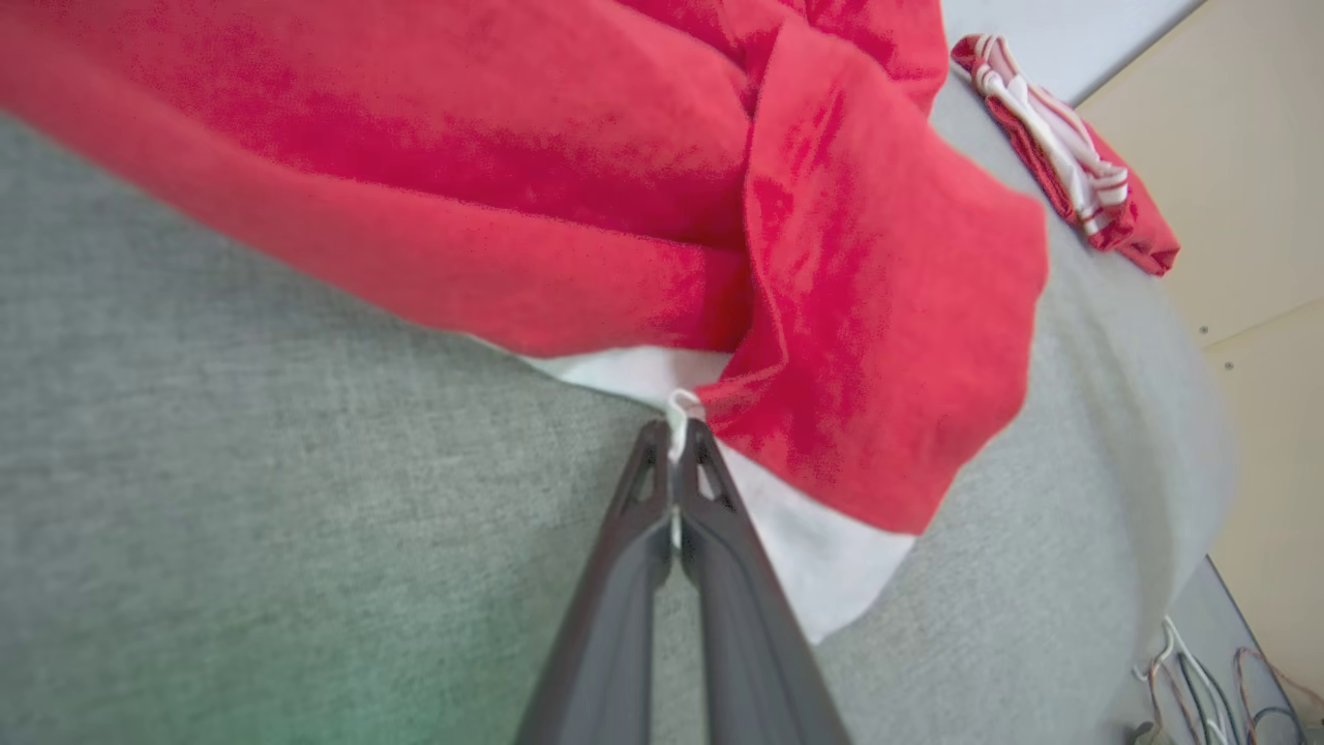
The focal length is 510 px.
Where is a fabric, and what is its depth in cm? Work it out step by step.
Pixel: (1096, 192)
Opposite edges: (1036, 180), (1093, 130)
Size in pixels = √((1093 − 1036)² + (180 − 130)²) = 76 px
Actual size ≈ 4.7 cm
Depth = focal length × actual size ÷ size in pixels = 510 × 4.7 ÷ 76 = 31.5 cm
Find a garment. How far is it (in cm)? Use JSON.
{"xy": [645, 189], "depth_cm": 8.7}
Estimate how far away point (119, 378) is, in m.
0.069
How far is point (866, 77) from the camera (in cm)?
9.8
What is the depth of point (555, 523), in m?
0.090
